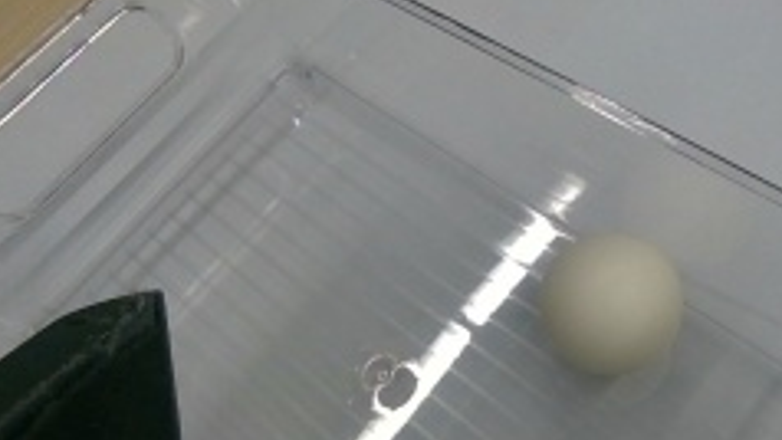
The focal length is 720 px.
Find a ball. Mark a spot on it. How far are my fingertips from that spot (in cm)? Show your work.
Where the fingertips would meet: at (520, 316), depth ≈ 11.4 cm
Ball: at (616, 307), depth ≈ 20.1 cm
Forward = object depth − fingertip depth = 20.1 − 11.4 = 8.7 cm
Right of the fingertips ≈ 3.4 cm
Down from the fingertips ≈ 0.3 cm
Total distance = √(forward² + right² + down²) = √(8.7² + 3.4² + 0.3²) = 9.3 cm
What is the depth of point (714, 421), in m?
0.22
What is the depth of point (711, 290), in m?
0.23
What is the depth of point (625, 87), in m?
0.27
